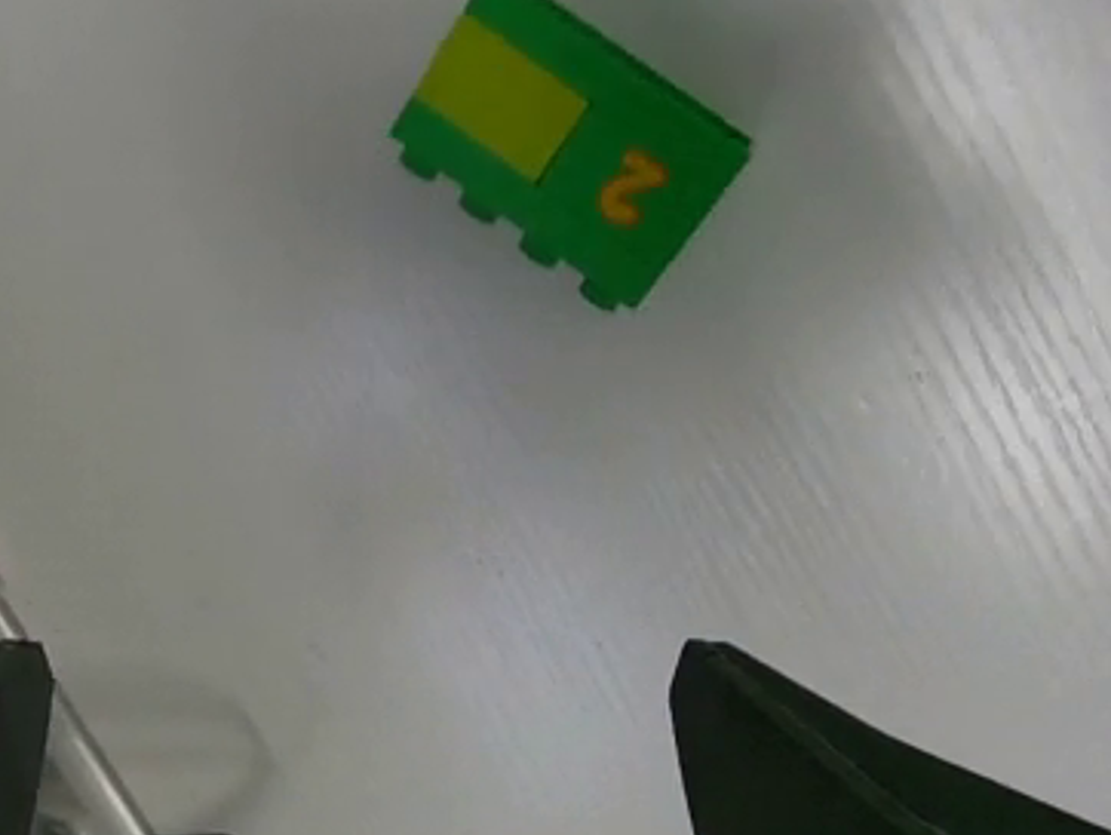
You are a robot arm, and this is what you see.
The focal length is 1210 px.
the green lego camera distance - 24.1 centimeters
the green lego grip opening - 3.9 centimeters
true length of the green lego - 6.2 centimeters
